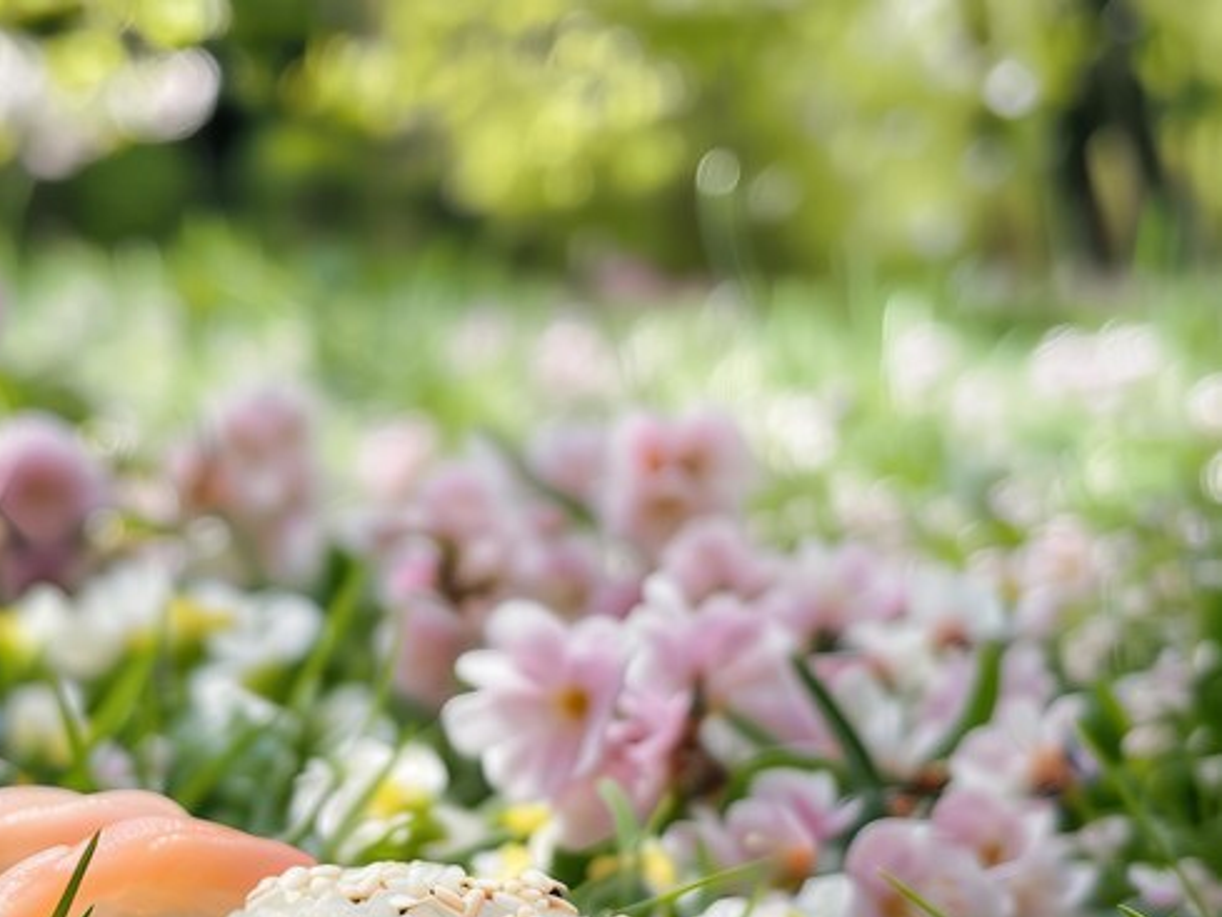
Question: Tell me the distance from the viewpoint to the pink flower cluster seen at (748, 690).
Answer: About 19.0 inches

